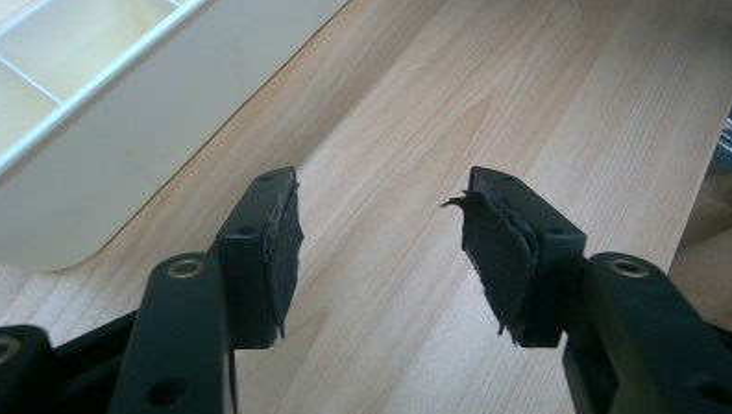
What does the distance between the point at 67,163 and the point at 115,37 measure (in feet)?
0.310

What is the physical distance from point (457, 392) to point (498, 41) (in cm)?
19.3

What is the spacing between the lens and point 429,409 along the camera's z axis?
0.536 feet

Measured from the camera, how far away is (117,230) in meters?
0.163

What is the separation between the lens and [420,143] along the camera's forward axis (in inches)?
8.10

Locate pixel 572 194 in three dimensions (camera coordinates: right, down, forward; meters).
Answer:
(0.106, -0.006, 0.208)

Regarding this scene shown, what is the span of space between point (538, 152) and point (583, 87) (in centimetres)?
5.7

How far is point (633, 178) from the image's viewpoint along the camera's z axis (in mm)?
218

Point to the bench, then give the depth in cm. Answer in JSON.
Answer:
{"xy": [518, 95], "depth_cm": 22.6}

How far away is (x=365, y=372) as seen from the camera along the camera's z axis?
6.47 inches

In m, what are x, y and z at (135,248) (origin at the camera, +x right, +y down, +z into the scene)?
(-0.098, 0.018, 0.167)

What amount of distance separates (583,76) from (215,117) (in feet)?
0.681

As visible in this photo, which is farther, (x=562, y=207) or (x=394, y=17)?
(x=394, y=17)

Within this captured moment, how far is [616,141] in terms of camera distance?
8.84 inches

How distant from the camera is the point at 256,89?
0.637ft

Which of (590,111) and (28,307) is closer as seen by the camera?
(28,307)

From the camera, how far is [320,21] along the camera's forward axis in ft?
0.691

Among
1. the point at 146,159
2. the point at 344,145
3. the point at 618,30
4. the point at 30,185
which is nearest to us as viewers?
the point at 30,185
